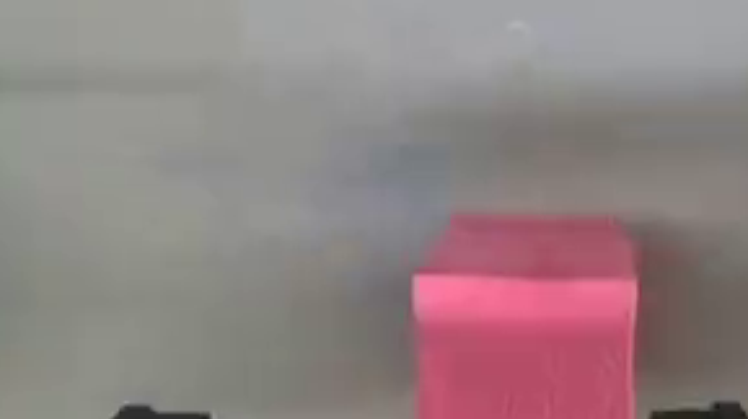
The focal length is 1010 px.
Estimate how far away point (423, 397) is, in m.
0.268
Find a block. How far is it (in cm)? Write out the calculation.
Position in the image: (529, 355)
Endpoints: (418, 354), (636, 360)
Size in the image = sqrt((636 - 418)^2 + (360 - 354)^2) = 218 px
Actual size ≈ 5.7 cm
Depth = focal length * actual size / size in the image = 1010 * 5.7 / 218 = 26.4 cm
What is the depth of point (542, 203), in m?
0.388
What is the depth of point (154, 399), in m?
0.407
